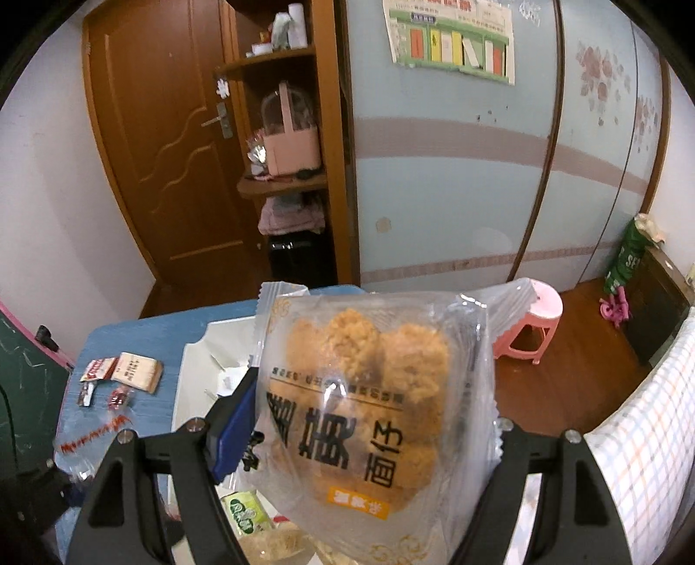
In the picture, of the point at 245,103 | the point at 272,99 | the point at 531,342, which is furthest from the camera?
the point at 531,342

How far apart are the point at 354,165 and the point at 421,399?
710 millimetres

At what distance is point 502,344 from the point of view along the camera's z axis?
3.283 ft

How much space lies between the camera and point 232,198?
1.260 metres

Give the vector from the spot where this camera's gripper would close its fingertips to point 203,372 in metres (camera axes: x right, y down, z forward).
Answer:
(-0.190, 0.058, 0.172)

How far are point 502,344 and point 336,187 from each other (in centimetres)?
91.7

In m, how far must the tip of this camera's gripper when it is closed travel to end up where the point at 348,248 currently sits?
0.732

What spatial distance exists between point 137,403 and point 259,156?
0.997 meters

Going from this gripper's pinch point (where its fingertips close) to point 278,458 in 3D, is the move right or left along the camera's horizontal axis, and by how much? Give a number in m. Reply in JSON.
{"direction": "left", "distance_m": 0.026}

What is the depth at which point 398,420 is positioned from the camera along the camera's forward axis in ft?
0.204

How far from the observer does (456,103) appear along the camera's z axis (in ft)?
1.775

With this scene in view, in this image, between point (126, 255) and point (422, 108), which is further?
point (126, 255)

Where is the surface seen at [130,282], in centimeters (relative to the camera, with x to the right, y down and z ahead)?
(-130.0, -10.0, 119.2)

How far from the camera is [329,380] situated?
0.074 m

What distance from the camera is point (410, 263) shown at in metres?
0.946

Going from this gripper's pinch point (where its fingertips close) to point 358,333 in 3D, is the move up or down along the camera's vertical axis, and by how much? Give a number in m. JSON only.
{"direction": "up", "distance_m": 0.026}

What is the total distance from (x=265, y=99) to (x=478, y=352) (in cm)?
88.1

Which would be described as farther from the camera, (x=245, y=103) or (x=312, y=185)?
(x=245, y=103)

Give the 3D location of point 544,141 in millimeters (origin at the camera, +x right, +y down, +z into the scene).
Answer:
(692, -560, 618)

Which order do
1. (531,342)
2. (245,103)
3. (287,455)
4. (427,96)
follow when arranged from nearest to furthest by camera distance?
(287,455) < (427,96) < (245,103) < (531,342)

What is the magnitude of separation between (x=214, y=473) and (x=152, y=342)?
46.3 centimetres

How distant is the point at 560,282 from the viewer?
47.74 inches

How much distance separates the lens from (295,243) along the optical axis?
1.057 metres

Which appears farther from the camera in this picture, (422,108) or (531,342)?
(531,342)

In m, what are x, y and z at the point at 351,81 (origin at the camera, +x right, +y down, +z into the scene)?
(0.009, -0.528, 0.485)

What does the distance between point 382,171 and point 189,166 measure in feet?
3.434

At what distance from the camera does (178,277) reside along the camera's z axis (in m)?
1.518
